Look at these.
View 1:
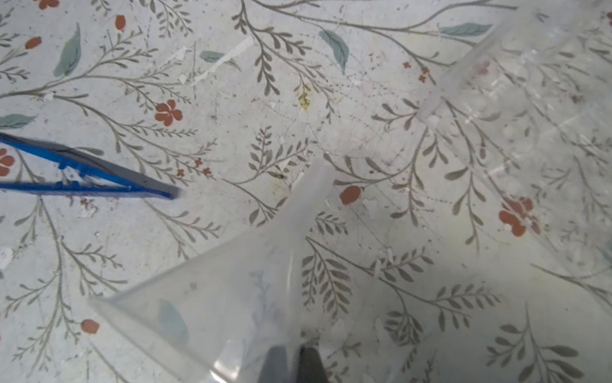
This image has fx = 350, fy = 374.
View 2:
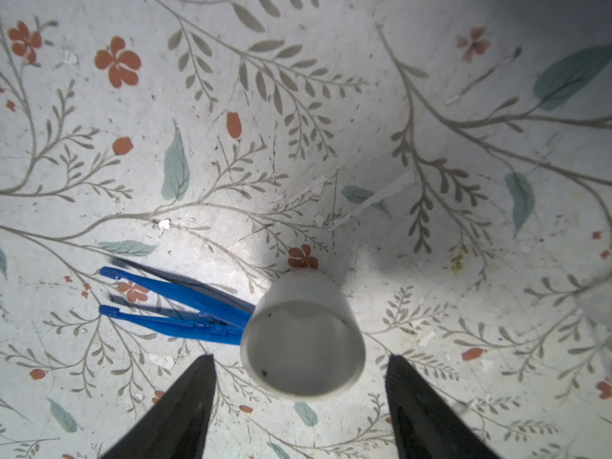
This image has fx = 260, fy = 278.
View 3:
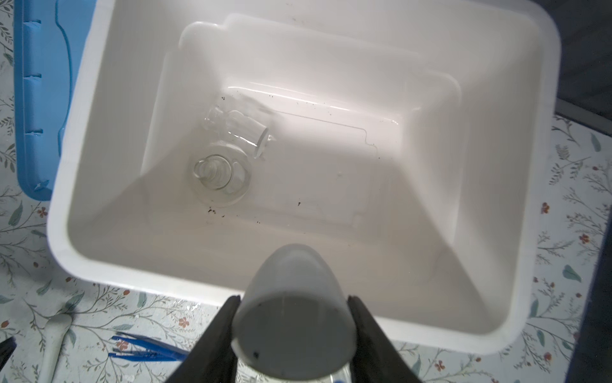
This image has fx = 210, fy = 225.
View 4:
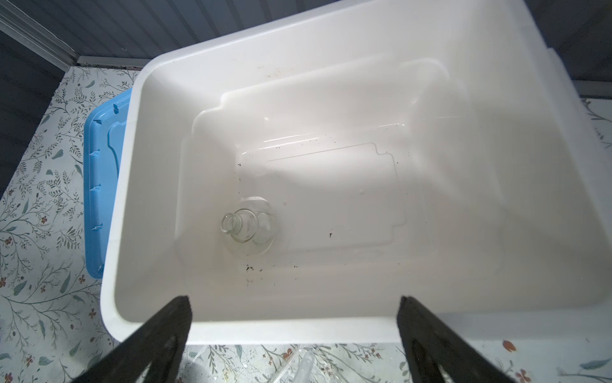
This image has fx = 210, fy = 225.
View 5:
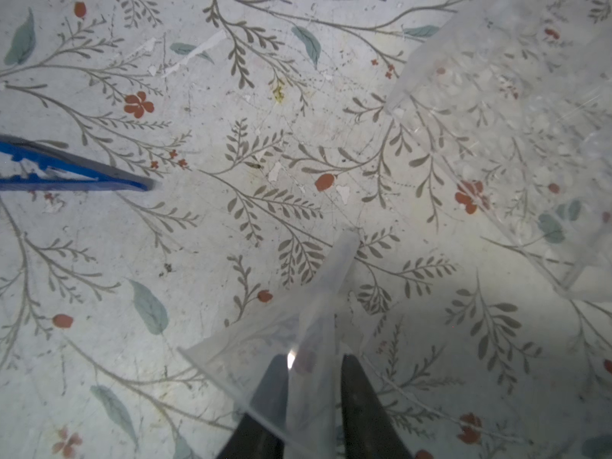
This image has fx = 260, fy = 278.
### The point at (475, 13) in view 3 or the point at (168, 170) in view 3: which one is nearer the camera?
The point at (475, 13) in view 3.

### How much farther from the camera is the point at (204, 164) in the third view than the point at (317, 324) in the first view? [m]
0.075 m.

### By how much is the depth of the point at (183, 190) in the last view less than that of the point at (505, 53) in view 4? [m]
0.026 m.

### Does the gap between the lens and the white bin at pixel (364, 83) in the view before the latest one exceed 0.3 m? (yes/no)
No.

